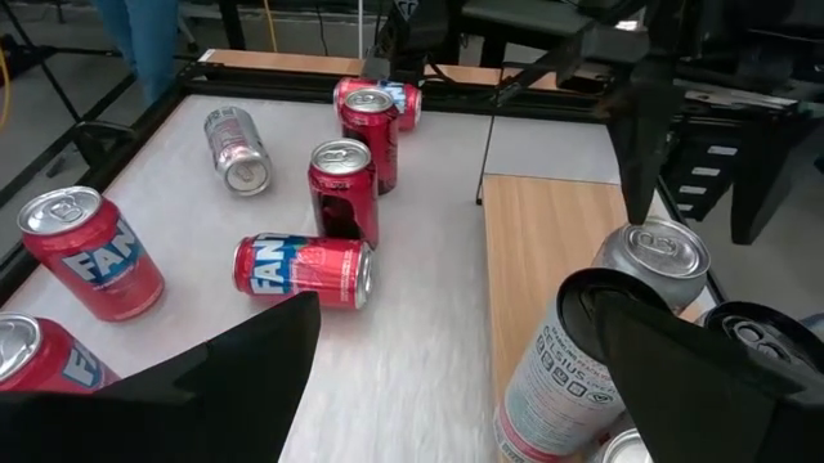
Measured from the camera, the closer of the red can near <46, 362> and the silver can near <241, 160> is the red can.
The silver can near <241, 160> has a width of 5.8 cm.
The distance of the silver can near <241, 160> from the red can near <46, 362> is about 28.3 cm.
